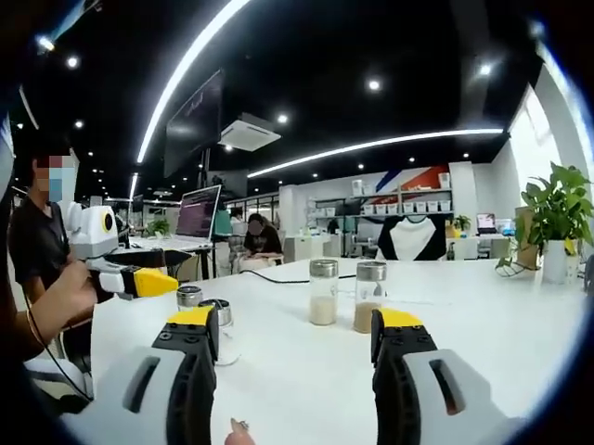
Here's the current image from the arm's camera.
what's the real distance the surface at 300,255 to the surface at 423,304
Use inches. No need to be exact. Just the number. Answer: 131
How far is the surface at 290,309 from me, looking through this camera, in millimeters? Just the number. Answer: 419
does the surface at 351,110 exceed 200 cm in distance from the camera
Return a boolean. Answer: true
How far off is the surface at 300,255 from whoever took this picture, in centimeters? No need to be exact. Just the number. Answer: 366
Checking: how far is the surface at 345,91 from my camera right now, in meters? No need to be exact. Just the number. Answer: 2.43
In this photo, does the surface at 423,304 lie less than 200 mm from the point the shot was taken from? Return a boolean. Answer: false
